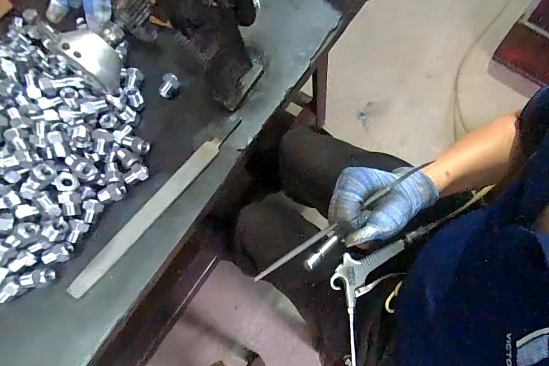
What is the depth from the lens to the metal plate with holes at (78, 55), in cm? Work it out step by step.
Opposite edges: (47, 37), (116, 91)
Real size across the view ≈ 7.3 cm
Size in the image = √((116 − 47)² + (91 − 37)²) = 88 px
Focal length ≈ 300 px
Depth = focal length × real size / size in the image = 300 × 7.3 / 88 = 24.9 cm
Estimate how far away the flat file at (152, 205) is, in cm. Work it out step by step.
Opposite edges: (239, 119), (71, 296)
Real size across the view ≈ 31.6 cm
Size in the image = √((239 − 71)² + (296 − 119)²) = 244 px
Depth = focal length × real size / size in the image = 300 × 31.6 / 244 = 38.9 cm
